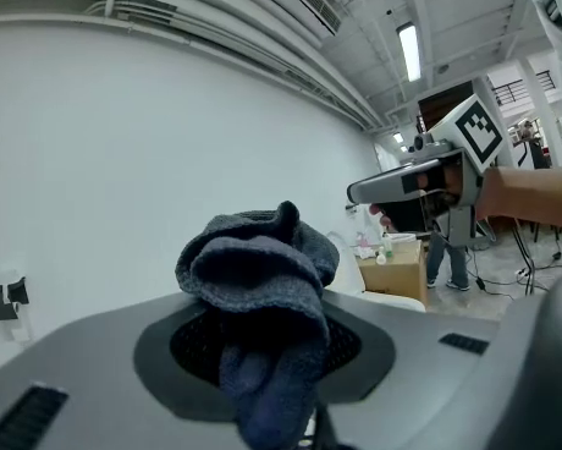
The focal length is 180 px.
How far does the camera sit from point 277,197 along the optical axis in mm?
1374

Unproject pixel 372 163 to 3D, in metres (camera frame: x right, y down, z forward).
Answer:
(2.012, -1.292, 3.691)

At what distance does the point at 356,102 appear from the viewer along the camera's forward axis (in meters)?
2.42

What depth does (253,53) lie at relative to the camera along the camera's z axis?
1.17 metres

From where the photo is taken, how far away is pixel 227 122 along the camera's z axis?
1.10 meters

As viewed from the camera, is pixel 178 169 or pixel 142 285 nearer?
pixel 142 285

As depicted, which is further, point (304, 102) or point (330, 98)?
point (330, 98)

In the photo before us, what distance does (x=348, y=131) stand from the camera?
9.624 ft

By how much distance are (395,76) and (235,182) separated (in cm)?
314.5

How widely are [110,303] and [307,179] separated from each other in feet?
5.51

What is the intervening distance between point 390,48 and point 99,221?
314.4 centimetres

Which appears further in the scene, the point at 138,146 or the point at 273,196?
the point at 273,196

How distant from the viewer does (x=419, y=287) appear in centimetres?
111.7

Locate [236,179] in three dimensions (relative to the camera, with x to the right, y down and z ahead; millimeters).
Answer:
(-282, -289, 1113)

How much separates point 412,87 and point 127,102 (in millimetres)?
4041

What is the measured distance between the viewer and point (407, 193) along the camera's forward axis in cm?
17.5

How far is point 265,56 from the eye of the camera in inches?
49.06

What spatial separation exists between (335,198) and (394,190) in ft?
6.47

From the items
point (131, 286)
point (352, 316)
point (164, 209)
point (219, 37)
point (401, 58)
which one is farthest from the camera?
point (401, 58)

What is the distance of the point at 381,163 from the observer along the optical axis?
4.29 m

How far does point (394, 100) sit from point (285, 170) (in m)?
3.30

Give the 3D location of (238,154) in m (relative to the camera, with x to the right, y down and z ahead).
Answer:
(-0.279, -0.469, 1.143)

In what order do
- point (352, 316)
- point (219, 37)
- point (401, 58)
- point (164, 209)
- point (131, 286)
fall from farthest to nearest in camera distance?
point (401, 58)
point (219, 37)
point (164, 209)
point (131, 286)
point (352, 316)
